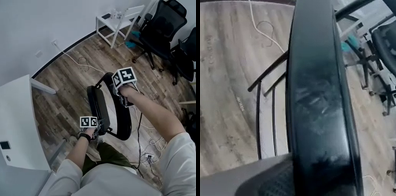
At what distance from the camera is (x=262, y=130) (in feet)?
2.477

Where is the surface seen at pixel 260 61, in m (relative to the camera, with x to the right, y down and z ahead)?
(-0.264, -0.243, 0.860)

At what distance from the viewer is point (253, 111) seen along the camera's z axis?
2.519 feet

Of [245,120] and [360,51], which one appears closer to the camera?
[245,120]

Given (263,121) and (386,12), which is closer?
(263,121)

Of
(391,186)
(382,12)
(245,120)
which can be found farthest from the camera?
(382,12)

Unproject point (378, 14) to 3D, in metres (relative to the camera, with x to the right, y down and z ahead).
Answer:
(1.103, -1.348, 1.301)

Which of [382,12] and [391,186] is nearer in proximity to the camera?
[391,186]

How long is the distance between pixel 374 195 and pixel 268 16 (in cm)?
211.0

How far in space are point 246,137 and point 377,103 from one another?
154.5 centimetres

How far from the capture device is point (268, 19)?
0.962 metres

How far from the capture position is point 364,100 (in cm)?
126.6

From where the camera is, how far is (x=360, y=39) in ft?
5.220

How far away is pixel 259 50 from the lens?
0.874m

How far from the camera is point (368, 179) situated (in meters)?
0.962

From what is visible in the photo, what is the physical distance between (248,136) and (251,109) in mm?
159

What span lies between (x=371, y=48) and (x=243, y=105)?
1.904 meters

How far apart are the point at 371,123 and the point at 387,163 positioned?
0.664m

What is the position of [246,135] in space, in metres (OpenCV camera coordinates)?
(-0.307, 0.205, 0.713)

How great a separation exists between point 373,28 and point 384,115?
1.230 m

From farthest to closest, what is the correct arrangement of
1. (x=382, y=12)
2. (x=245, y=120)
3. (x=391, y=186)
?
1. (x=382, y=12)
2. (x=391, y=186)
3. (x=245, y=120)

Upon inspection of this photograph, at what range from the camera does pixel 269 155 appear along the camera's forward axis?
73.0cm

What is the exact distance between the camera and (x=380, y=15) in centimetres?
127.6
